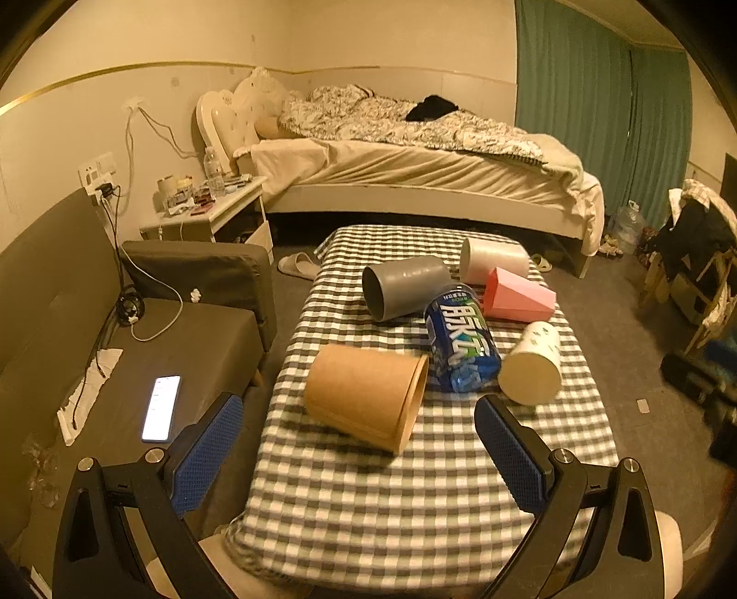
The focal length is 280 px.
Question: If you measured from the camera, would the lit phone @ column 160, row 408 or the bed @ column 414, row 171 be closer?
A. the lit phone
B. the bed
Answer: A

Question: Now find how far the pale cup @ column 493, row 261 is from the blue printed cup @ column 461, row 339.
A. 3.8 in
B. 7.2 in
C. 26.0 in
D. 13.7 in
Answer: B

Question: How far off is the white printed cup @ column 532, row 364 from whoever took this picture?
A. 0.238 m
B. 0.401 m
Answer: A

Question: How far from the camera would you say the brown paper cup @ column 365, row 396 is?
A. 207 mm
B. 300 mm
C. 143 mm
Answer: A

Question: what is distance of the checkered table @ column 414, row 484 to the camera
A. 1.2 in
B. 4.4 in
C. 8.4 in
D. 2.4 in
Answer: C

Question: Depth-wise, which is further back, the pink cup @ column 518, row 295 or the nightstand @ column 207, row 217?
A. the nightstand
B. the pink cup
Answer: A

